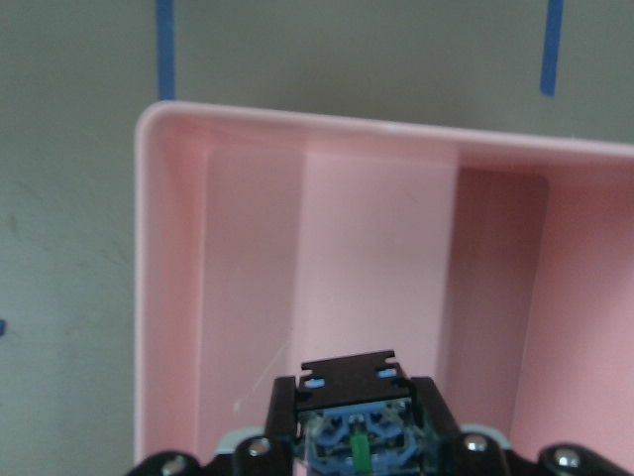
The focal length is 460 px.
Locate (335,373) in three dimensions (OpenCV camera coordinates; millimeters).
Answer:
(6, 43, 149)

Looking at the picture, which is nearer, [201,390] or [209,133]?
[209,133]

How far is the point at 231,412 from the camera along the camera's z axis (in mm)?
297

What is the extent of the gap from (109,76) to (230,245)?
0.392ft

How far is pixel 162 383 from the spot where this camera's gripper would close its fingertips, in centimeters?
10.4

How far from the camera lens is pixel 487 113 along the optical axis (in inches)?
11.20

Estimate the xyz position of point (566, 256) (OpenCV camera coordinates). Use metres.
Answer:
(0.153, 0.010, 0.283)

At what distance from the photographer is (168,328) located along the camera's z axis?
223 mm

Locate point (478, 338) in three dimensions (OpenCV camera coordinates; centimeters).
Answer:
(10.6, 6.5, 30.4)

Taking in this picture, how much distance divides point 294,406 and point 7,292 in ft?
0.758

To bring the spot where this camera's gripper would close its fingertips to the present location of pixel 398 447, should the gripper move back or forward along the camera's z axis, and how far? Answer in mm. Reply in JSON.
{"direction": "back", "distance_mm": 28}

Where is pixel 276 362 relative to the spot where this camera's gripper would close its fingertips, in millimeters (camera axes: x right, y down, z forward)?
(-39, 21, 134)

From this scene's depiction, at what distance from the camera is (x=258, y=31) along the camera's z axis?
268mm

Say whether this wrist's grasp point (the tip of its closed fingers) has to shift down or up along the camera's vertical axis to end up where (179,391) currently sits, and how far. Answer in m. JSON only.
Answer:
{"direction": "down", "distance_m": 0.028}

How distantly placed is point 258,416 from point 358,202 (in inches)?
5.98

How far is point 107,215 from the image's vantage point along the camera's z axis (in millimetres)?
277

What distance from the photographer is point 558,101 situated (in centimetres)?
28.7

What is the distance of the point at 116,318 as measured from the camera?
0.939 ft

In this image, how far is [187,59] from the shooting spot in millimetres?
267

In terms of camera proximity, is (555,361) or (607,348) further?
(555,361)

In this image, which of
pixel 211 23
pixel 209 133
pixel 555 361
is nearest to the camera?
pixel 209 133

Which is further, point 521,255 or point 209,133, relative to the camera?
point 521,255

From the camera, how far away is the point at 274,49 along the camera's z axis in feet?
0.885

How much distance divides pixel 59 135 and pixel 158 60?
73 millimetres

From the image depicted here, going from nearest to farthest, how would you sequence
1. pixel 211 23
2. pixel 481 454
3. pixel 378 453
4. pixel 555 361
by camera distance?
pixel 481 454 < pixel 378 453 < pixel 211 23 < pixel 555 361

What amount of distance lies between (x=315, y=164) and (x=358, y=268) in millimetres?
70

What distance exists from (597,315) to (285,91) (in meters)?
0.221
